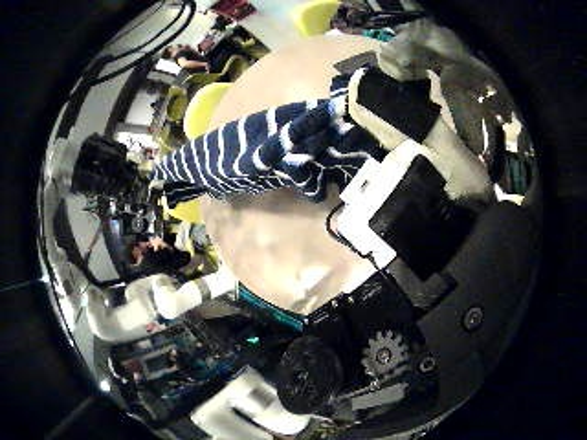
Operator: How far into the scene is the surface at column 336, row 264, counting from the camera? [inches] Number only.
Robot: 10.6
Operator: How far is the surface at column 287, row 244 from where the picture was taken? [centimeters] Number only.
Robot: 32.7
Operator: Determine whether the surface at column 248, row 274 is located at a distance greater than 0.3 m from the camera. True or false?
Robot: True.
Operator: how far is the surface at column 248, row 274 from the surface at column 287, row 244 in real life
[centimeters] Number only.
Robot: 18.5
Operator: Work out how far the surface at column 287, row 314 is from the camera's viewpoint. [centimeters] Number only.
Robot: 41.8
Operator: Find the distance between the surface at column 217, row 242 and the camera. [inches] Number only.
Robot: 19.3
